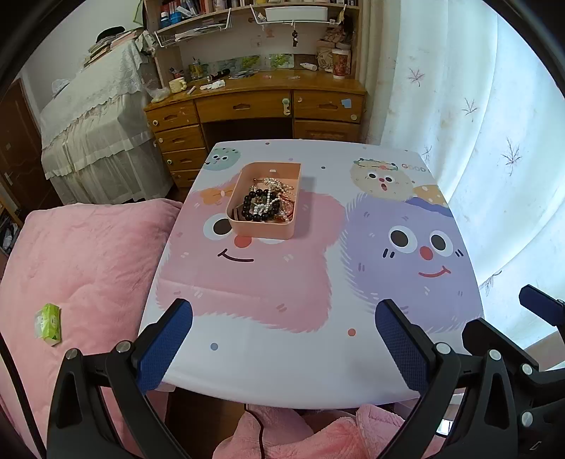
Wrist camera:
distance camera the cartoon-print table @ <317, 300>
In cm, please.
33.8 cm
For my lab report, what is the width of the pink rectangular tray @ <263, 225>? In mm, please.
140 mm
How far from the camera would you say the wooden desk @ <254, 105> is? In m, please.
0.908 m
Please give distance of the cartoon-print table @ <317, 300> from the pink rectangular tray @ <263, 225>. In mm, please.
158 mm
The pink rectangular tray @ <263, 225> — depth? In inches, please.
15.0 in
